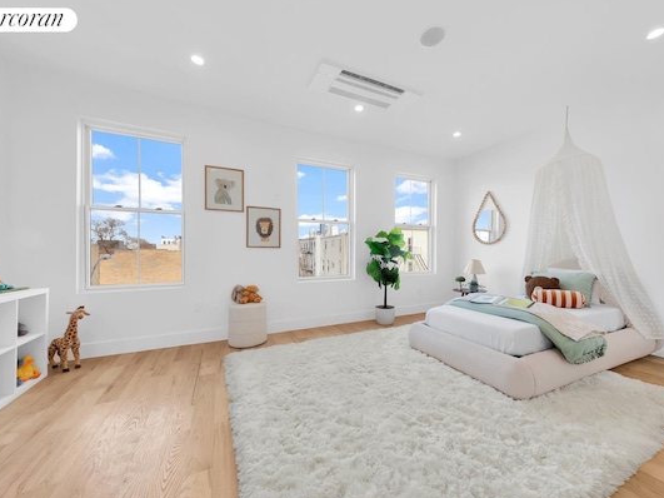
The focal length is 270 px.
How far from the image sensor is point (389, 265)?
4110mm

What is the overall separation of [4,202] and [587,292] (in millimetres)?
5721

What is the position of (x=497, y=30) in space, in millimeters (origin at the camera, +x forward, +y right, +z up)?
(2041, 1274, 1671)

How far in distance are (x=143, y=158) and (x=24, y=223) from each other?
120 centimetres

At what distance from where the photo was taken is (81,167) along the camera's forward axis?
2.91 meters

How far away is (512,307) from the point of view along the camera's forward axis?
234 centimetres

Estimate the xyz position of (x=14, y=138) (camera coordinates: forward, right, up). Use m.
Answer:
(2.65, -2.95, 1.03)

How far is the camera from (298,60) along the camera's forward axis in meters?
2.46

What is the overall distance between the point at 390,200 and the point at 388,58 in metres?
2.28

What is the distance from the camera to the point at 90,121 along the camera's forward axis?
9.52 feet

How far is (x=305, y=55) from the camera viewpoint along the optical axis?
2399 millimetres

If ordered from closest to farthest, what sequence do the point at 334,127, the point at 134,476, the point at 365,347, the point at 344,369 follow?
the point at 134,476 < the point at 344,369 < the point at 365,347 < the point at 334,127

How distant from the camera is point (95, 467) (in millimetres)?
1382

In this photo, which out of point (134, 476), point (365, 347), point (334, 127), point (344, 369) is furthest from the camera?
point (334, 127)

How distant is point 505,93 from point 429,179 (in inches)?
79.5

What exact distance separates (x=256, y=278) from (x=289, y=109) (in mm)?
2132

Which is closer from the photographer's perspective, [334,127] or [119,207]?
[119,207]

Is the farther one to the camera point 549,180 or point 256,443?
point 549,180

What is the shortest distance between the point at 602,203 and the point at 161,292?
4928 millimetres

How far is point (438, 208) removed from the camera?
4.86m

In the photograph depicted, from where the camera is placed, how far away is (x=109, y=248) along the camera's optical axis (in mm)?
3048

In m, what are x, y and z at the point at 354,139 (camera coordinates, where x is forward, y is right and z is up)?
(4.12, 0.36, 1.66)

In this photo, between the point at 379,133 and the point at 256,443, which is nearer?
the point at 256,443
